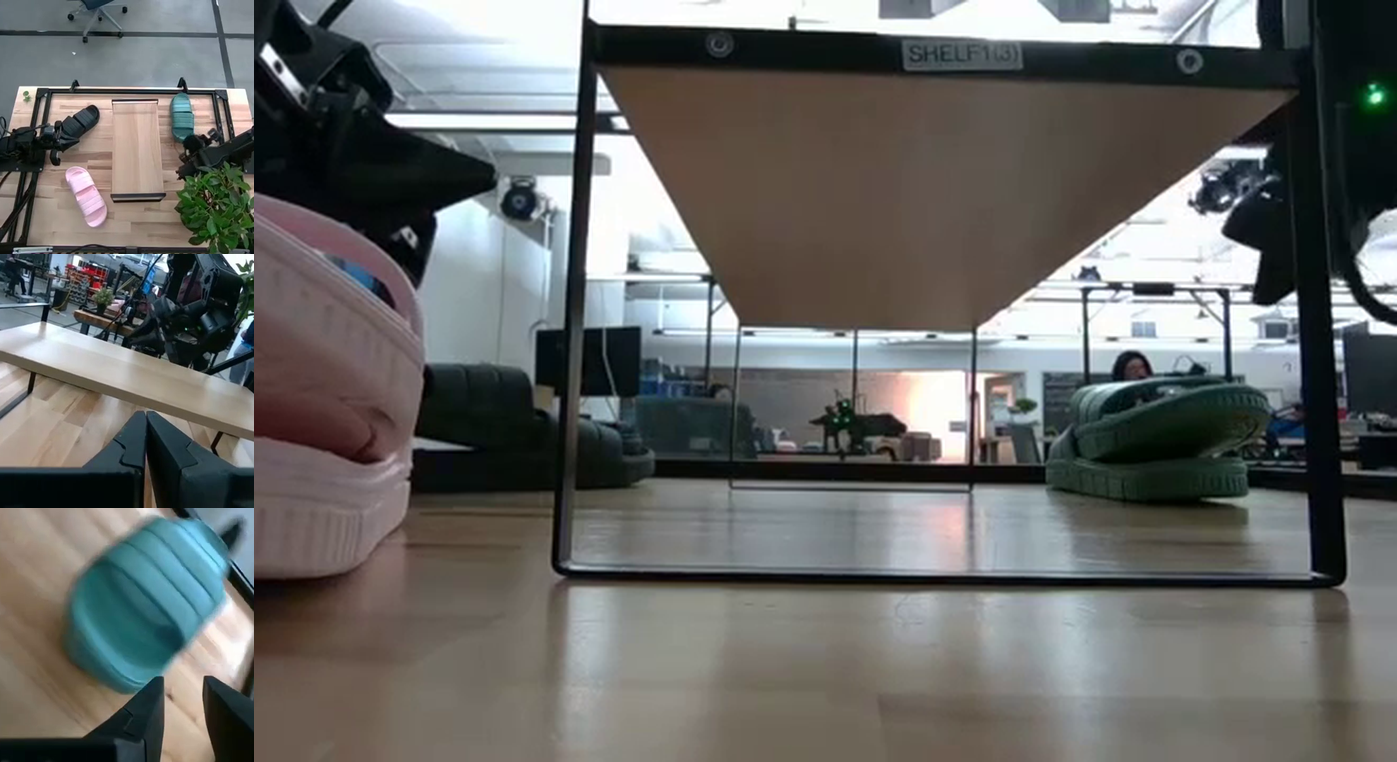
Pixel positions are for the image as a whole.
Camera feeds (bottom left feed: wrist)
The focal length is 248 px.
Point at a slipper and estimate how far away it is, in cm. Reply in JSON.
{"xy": [143, 602], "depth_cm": 18.3}
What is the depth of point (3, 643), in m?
0.19
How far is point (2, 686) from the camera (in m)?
0.18
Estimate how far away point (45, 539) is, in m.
0.24
